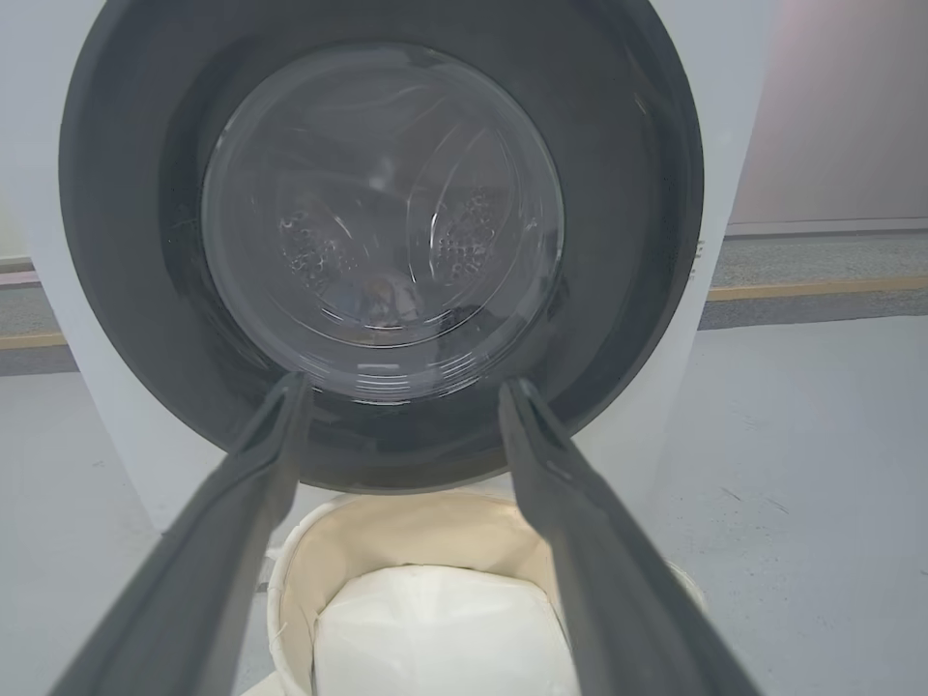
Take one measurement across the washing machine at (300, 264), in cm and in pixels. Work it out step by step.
Physical span ≈ 55.5 cm
Edge pixels: (34, 264), (713, 264)
Span in the image = 713 - 34 = 679 px
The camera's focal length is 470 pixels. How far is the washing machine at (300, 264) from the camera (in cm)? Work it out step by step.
Distance from the camera = focal length × physical span / span in the image = 470 × 55.5 / 679 = 38.4 cm
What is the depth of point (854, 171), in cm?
140.1
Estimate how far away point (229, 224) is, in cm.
37.7
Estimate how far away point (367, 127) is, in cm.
35.1
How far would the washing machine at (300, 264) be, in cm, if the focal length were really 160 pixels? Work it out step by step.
Distance from the camera = focal length × physical span / span in the image = 160 × 55.5 / 679 = 13.1 cm
